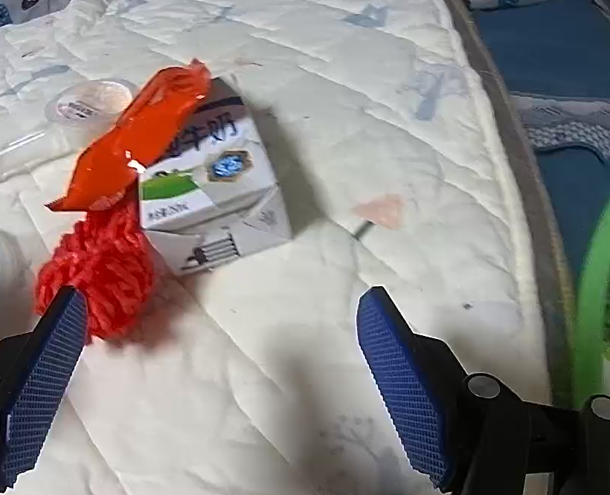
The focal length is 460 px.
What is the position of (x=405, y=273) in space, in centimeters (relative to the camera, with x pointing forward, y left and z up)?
(21.4, -4.7, -1.3)

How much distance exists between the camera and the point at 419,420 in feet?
0.287

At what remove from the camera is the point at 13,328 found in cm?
21.7

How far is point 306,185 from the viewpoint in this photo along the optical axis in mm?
255

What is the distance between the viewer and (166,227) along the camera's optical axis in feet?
0.647

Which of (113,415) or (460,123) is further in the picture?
(460,123)

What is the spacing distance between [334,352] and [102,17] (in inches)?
18.47

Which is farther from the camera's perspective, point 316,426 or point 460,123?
point 460,123

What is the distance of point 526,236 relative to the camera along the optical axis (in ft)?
0.714

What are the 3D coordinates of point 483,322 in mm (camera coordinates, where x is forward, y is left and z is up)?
(193, -80, -35)

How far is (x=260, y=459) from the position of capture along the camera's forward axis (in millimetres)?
172

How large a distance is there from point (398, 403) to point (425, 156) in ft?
0.606

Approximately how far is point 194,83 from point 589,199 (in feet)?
1.924

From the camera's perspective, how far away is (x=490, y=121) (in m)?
0.264

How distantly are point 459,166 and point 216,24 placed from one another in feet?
0.902

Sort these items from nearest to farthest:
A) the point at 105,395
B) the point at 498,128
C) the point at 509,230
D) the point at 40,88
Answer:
1. the point at 105,395
2. the point at 509,230
3. the point at 498,128
4. the point at 40,88

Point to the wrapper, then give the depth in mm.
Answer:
[143,134], 212 mm

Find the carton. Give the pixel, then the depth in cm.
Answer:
[218,193], 19.9 cm

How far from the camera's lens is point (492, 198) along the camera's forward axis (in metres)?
0.234

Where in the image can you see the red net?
[103,267]
